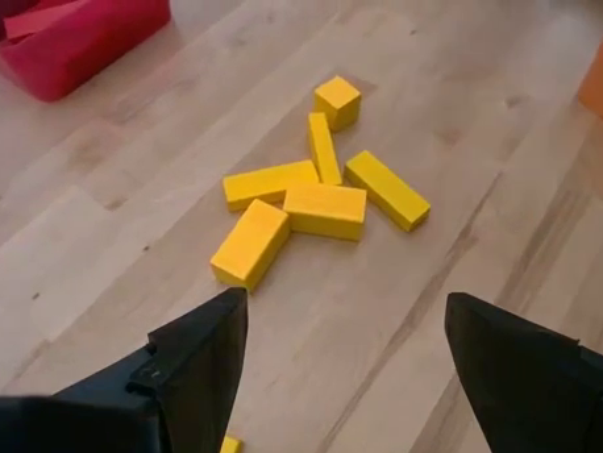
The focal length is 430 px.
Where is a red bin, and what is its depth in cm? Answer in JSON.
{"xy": [50, 61], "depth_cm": 36.9}
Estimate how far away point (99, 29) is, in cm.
39.1
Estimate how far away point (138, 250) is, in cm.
32.7
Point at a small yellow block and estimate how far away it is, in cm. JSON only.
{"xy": [325, 208], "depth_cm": 31.3}
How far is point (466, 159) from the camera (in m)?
0.374
